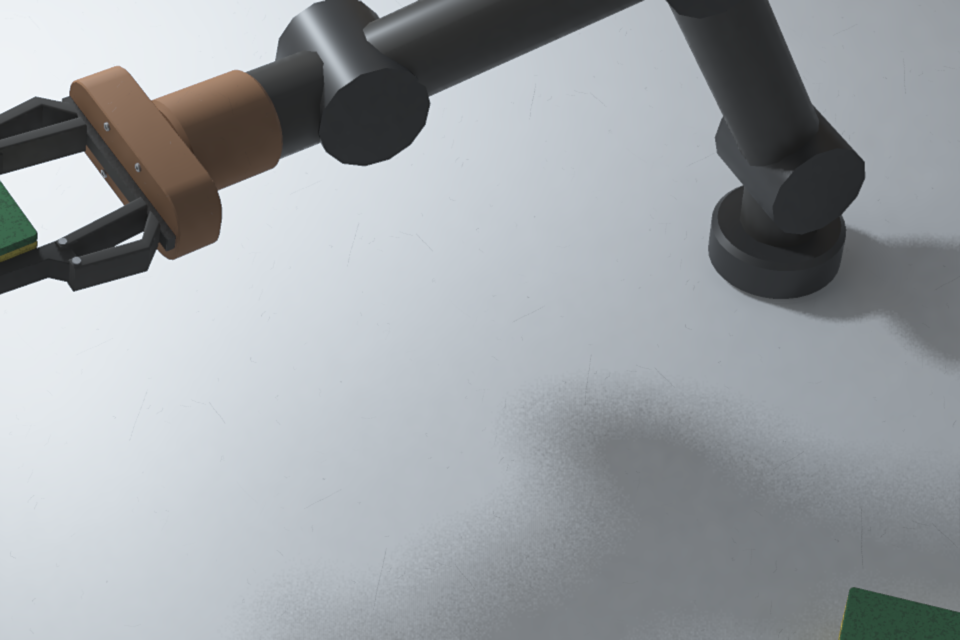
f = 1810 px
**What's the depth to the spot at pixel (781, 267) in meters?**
1.24

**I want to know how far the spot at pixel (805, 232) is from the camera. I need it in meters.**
1.23

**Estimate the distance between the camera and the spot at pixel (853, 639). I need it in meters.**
1.03

